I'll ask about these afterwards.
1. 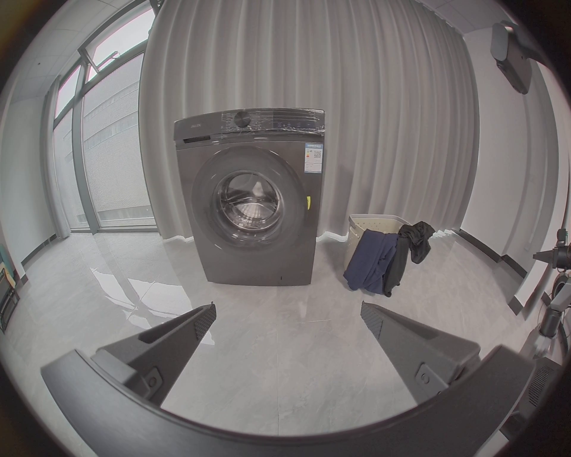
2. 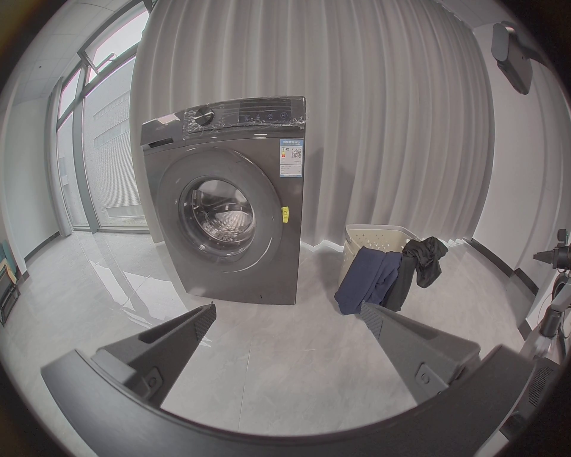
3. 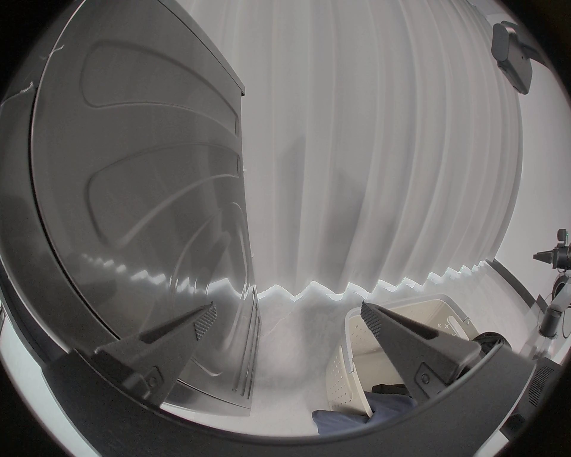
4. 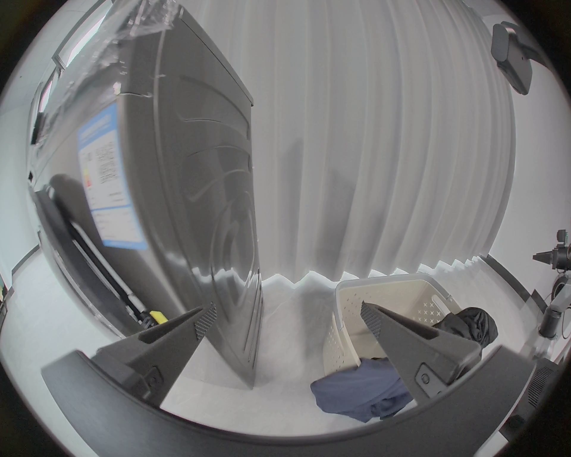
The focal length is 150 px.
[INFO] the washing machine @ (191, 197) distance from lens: 5.7 inches
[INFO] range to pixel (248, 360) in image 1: 18.6 inches
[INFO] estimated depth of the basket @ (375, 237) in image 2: 30.6 inches
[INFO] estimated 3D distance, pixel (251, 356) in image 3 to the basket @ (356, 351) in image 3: 14.9 inches
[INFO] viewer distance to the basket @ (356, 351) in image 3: 17.5 inches
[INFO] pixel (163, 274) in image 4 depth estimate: 4.3 inches
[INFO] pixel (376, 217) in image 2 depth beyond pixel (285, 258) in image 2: 19.4 inches
